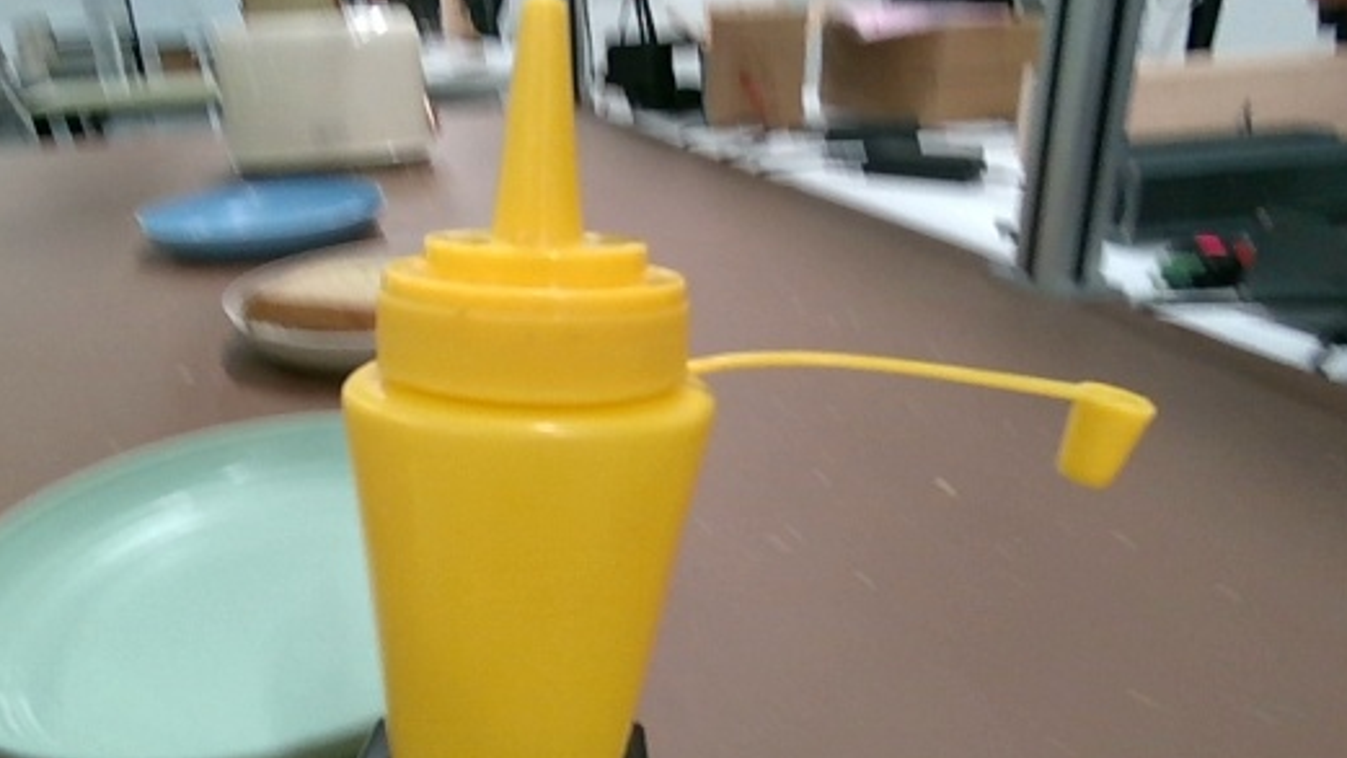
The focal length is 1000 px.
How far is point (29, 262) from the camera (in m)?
0.792
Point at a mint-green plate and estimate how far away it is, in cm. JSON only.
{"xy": [151, 632], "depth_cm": 30.6}
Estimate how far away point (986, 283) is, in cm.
62.9
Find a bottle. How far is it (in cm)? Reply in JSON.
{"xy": [531, 415], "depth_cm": 10.0}
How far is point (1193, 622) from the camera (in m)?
0.297
